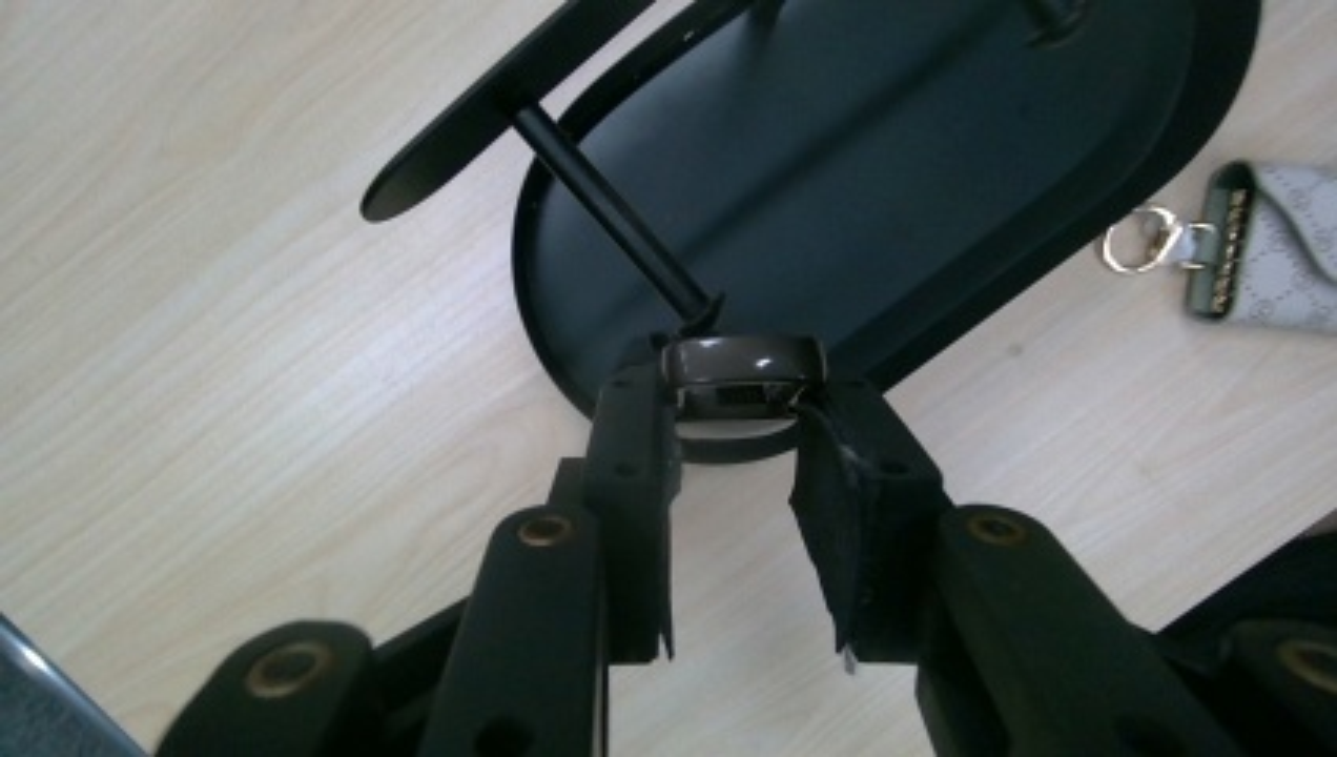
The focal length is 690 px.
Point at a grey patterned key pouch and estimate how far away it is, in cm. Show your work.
Position in the image: (1256, 253)
Endpoints: (1216, 319), (1225, 168)
Span in the image = √((1225 - 1216)² + (319 - 168)²) = 151 px
Physical span ≈ 6.0 cm
Depth = focal length × physical span / span in the image = 690 × 6.0 / 151 = 27.4 cm
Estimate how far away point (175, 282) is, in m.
0.267
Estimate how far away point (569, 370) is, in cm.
27.6
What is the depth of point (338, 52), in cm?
25.7
